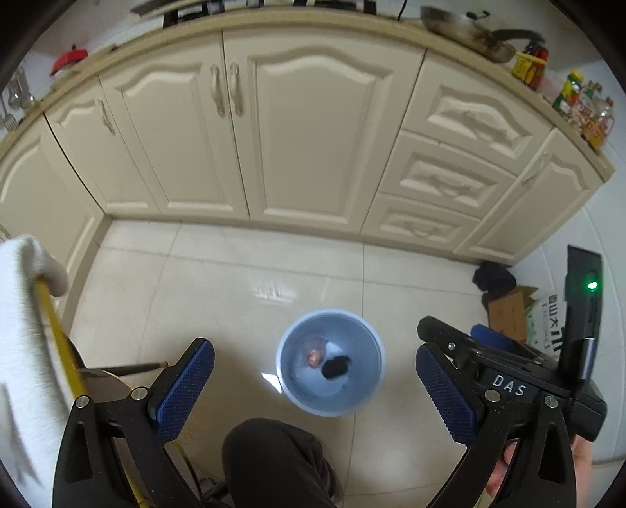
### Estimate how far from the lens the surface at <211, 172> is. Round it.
56 cm.

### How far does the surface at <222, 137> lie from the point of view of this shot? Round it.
46 cm.

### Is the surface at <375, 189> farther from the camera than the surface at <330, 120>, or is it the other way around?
The surface at <375, 189>.

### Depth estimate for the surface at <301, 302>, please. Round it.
75 cm.

